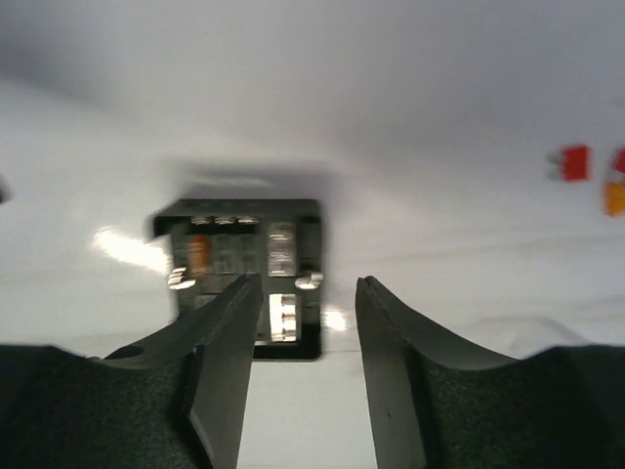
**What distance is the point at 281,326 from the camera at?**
21.4 cm

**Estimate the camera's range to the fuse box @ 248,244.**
19.9 cm

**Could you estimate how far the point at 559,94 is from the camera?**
19.8 cm

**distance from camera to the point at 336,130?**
20.6 cm

